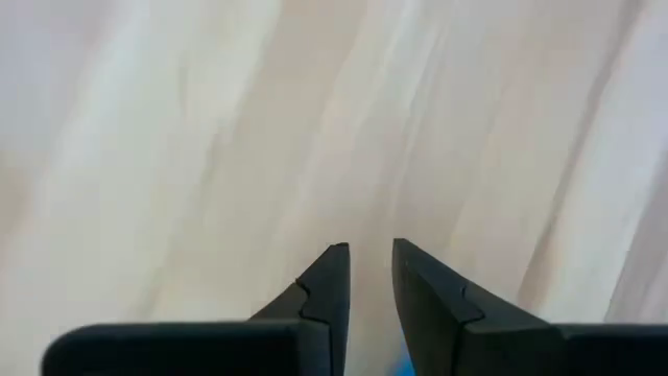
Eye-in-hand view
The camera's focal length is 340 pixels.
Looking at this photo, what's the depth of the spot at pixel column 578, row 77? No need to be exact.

185 mm.

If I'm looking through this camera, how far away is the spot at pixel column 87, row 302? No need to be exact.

194 mm.

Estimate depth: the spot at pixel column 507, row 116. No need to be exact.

186 mm.

